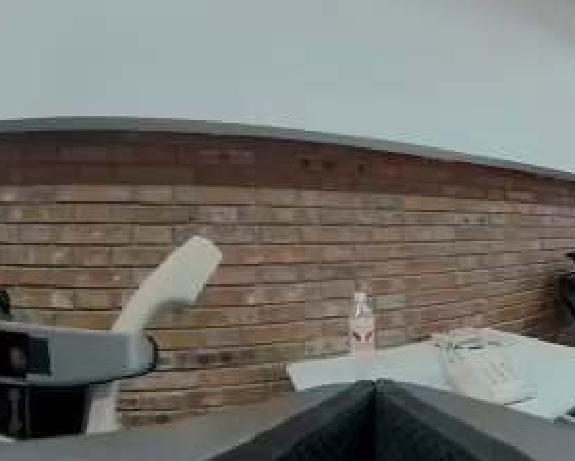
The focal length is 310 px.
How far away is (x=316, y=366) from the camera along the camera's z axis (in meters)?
0.893

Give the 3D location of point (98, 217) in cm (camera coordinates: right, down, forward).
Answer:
(-54.8, -3.7, 89.3)

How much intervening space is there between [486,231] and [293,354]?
0.894m

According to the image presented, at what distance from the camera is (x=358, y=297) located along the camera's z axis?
789 mm

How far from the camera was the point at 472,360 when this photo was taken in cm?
62.5

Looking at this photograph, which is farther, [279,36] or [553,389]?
[279,36]

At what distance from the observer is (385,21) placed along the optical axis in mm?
941

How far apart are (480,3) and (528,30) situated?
13.27 inches

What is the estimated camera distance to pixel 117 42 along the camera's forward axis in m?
0.784

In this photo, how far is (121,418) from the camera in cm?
84.6

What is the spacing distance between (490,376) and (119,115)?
1.088 meters

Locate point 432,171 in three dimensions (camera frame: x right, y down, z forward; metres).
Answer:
(0.539, -0.228, 1.080)

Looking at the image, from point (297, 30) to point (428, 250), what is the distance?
865 mm

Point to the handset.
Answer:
(169,283)

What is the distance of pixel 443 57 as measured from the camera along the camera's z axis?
975mm

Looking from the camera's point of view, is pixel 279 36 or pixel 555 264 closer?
pixel 279 36

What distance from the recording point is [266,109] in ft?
2.776

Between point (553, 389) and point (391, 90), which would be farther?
point (391, 90)
